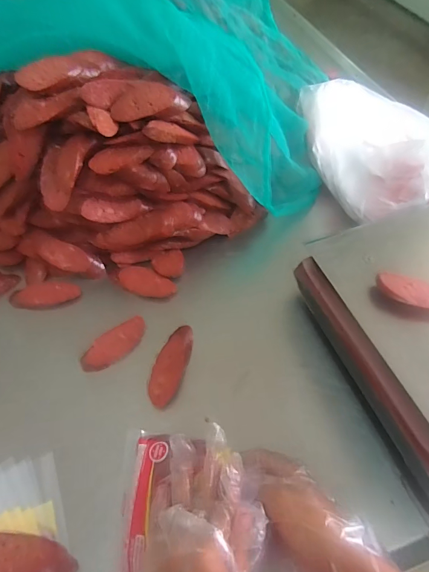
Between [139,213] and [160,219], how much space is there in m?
0.036

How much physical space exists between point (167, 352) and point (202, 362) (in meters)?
0.048

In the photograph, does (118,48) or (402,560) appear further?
(118,48)

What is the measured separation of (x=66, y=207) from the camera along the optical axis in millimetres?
491

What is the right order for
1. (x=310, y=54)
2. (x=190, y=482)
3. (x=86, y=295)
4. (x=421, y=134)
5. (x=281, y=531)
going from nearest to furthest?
(x=281, y=531) → (x=190, y=482) → (x=86, y=295) → (x=421, y=134) → (x=310, y=54)

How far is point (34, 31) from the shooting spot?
516 mm

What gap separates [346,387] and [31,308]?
0.438 meters

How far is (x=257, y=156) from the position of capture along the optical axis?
0.480m

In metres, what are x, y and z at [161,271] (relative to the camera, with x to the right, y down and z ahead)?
(-0.079, -0.021, 0.540)

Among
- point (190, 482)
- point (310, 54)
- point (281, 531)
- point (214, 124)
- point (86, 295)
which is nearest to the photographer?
point (281, 531)

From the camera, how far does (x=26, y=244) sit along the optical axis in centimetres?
54.1

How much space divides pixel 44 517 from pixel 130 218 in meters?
0.370

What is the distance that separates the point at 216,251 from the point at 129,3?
1.163 feet

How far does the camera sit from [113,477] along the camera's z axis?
1.274ft

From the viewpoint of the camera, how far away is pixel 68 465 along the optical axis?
0.395 m

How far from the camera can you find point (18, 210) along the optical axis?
0.513m

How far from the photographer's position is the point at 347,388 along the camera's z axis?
443 millimetres

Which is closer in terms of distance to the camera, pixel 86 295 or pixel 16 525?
pixel 16 525

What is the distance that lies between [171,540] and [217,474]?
64mm

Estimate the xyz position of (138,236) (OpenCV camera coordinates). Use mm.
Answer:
(-108, -70, 519)

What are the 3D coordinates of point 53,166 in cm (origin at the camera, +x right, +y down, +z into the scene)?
(-20.7, -15.3, 46.9)

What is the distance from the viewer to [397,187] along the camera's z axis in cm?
55.2

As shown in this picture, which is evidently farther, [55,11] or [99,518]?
[55,11]
